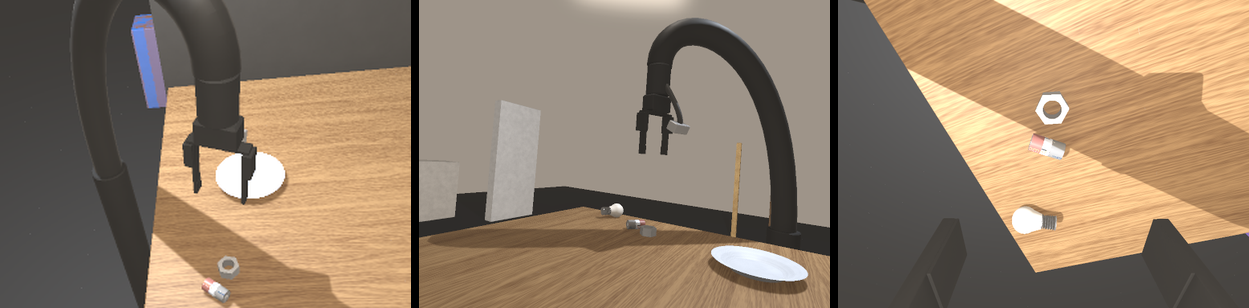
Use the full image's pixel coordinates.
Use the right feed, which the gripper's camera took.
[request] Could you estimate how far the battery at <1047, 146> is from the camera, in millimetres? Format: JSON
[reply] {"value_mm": 275}
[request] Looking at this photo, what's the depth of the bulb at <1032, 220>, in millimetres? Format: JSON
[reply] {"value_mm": 328}
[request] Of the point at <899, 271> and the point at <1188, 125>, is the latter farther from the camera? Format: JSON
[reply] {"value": false}
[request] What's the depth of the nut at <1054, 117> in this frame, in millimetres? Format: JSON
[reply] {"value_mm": 267}
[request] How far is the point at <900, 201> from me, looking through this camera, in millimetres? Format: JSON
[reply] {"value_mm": 1193}
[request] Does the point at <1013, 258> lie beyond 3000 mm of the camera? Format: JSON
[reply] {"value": false}
